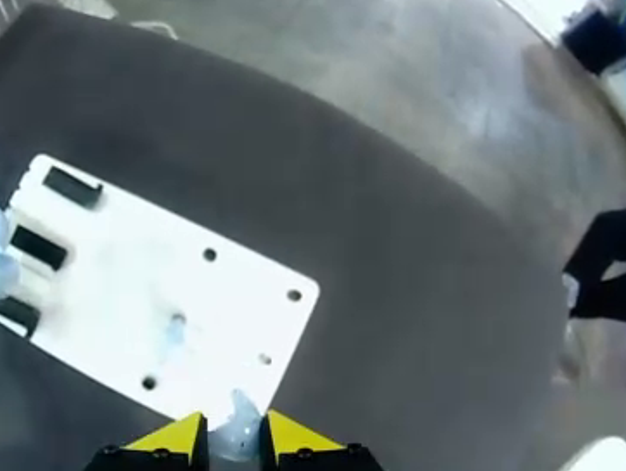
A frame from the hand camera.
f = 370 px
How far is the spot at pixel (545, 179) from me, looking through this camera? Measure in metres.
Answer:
Roughly 1.500 metres
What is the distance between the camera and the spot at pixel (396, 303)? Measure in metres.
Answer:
Roughly 0.345 metres
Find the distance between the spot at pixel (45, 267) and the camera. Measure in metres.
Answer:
Roughly 0.255 metres
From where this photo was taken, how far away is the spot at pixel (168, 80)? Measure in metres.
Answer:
Roughly 0.331 metres
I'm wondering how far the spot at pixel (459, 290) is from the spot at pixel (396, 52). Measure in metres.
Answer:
Roughly 1.338 metres
